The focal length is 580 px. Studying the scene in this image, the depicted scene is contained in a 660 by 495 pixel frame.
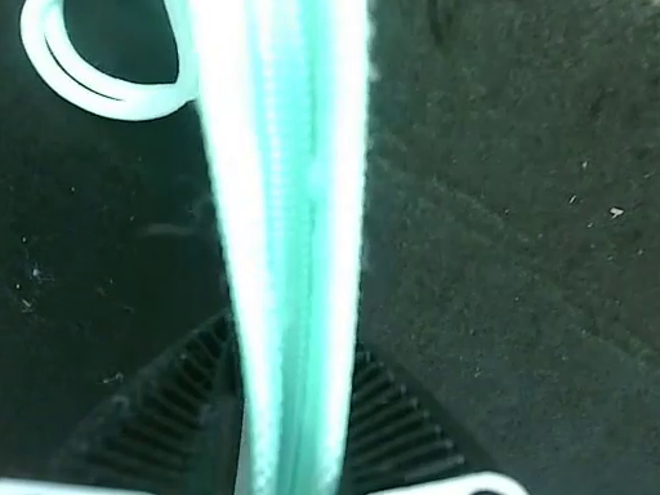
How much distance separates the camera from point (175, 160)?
0.678 ft

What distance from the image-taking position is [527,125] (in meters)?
0.21

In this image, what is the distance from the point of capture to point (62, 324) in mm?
228

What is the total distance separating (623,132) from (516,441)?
0.14 m

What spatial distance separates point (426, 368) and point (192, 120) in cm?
13.8

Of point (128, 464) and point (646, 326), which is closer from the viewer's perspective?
point (128, 464)

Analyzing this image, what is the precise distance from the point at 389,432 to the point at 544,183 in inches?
6.00

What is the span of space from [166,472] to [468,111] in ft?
0.54

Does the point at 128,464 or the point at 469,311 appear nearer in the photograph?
the point at 128,464

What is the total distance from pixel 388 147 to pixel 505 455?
0.495 ft

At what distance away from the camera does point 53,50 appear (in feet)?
0.61

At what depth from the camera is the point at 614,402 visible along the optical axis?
0.26 meters

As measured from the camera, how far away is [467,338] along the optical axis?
0.806 feet

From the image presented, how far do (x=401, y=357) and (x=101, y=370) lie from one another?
12.4cm

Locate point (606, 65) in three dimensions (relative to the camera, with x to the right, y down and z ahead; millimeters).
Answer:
(94, -62, 205)

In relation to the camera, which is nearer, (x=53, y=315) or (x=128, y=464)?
(x=128, y=464)

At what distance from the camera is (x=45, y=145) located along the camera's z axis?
0.20 m

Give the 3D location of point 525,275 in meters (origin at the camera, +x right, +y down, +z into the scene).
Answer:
(0.076, 0.011, 0.236)

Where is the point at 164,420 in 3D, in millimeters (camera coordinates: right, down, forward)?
(-27, 28, 95)

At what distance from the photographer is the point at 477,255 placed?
23.1 centimetres

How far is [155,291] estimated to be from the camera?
0.23m
